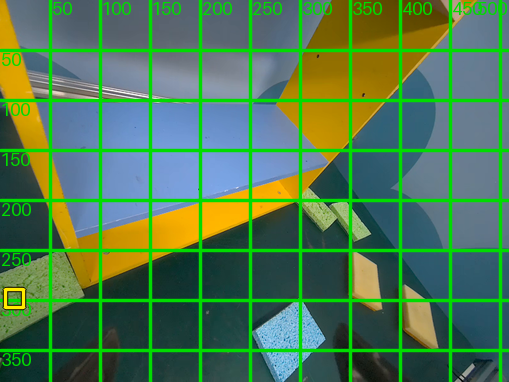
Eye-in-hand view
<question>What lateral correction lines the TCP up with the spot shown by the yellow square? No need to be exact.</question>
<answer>left 25cm</answer>
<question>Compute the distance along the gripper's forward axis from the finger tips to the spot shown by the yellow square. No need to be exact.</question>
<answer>13cm</answer>
